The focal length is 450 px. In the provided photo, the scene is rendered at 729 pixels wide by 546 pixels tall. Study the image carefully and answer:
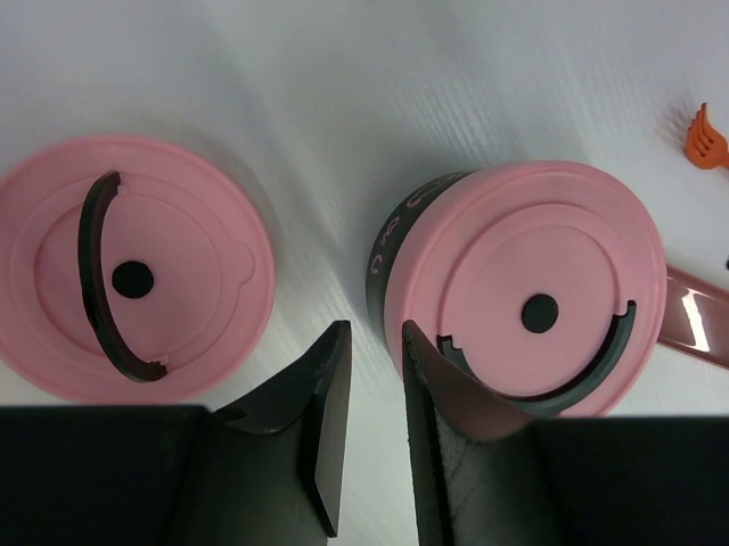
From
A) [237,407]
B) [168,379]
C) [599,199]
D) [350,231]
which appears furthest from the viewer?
[350,231]

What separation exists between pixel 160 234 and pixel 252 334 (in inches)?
2.37

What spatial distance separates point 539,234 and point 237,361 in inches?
5.68

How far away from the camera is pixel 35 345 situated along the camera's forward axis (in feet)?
0.61

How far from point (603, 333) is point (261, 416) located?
0.17m

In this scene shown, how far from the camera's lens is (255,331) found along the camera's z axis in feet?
0.68

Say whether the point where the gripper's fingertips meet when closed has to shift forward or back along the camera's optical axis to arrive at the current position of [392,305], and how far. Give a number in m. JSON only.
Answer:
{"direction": "forward", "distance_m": 0.020}

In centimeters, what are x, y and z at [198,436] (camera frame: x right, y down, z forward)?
(-1.3, 1.3, 3.4)

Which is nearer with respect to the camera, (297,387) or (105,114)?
(297,387)

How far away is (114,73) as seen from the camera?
0.19 metres

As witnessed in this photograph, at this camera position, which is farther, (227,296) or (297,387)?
(227,296)

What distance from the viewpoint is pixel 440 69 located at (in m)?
0.22

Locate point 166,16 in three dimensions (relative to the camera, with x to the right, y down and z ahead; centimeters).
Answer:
(-8.7, -11.1, 18.9)

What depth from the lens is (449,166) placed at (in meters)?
0.23

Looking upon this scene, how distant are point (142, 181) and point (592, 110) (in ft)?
0.77

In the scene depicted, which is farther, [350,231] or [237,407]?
[350,231]

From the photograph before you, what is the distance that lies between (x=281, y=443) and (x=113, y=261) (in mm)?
177

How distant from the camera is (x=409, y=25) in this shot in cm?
21.4

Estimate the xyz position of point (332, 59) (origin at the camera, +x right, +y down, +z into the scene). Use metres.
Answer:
(-0.018, -0.101, 0.209)

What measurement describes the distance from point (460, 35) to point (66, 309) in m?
0.22

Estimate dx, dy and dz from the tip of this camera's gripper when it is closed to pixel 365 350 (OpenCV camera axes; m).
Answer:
(-0.004, 0.023, 0.094)

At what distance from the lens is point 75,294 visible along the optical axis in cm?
18.7

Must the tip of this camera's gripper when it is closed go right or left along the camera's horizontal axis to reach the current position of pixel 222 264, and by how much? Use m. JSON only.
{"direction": "left", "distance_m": 0.067}

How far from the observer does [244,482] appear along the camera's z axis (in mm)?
45

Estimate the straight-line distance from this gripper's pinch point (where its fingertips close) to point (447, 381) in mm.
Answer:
59

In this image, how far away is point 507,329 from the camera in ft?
0.58

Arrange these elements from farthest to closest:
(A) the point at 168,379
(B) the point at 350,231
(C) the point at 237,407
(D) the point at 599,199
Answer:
(B) the point at 350,231, (A) the point at 168,379, (D) the point at 599,199, (C) the point at 237,407
